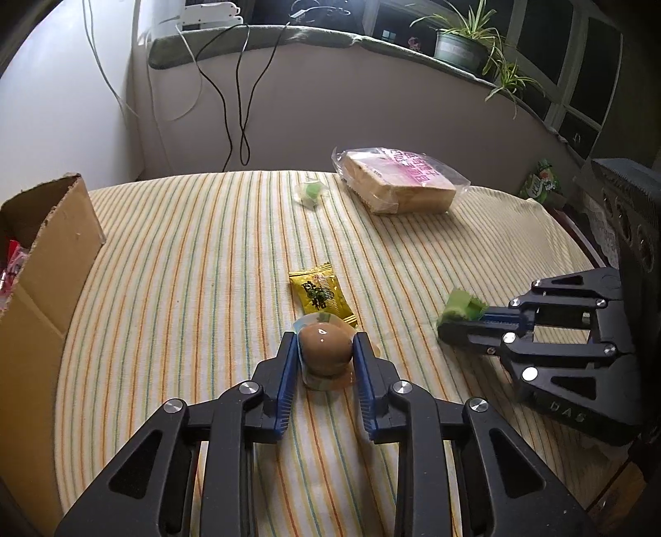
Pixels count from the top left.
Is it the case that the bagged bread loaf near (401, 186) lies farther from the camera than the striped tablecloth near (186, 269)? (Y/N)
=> Y
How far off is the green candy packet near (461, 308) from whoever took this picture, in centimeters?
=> 13.3
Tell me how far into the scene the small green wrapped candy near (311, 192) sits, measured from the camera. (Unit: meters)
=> 0.211
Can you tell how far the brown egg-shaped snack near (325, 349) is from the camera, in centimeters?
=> 11.2
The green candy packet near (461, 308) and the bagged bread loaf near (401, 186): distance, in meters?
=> 0.115
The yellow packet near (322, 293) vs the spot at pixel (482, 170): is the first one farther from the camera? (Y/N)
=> N
